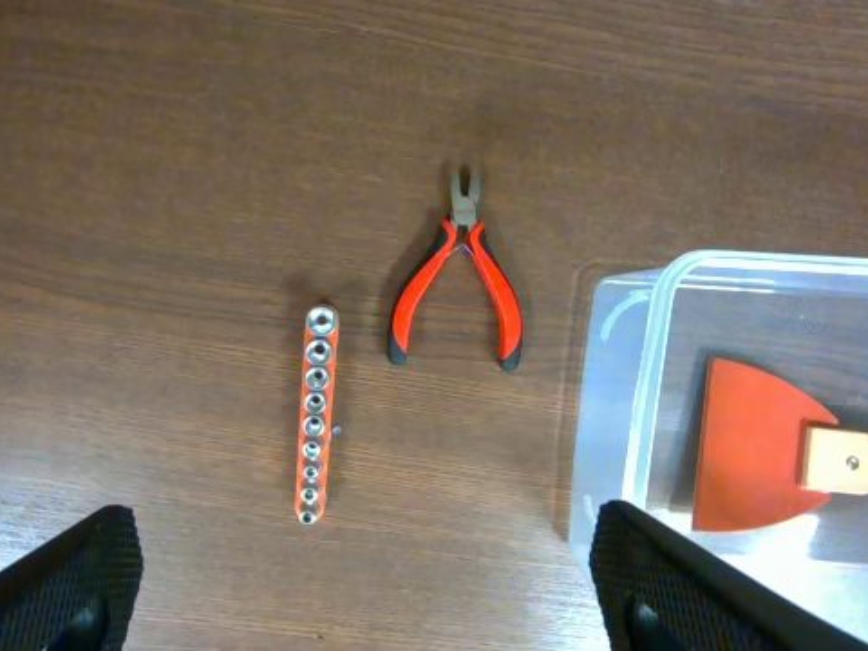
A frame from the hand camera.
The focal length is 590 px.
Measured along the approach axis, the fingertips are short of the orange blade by 200 mm.
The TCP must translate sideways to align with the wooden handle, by 267 mm right.
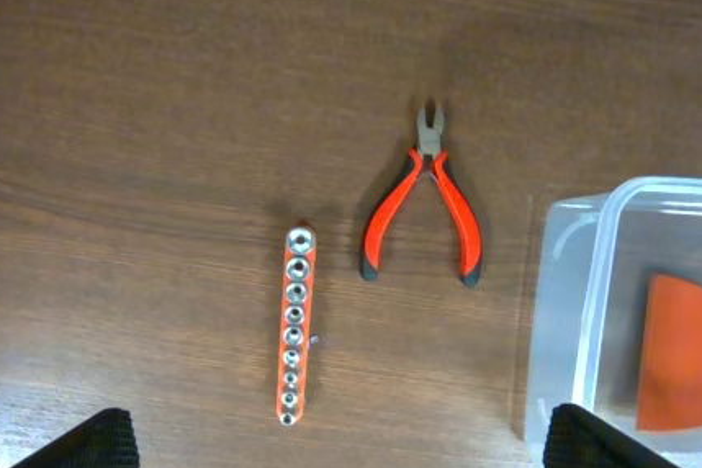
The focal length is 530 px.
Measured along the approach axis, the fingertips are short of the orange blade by 201 mm.
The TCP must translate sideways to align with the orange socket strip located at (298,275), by 27 mm left.
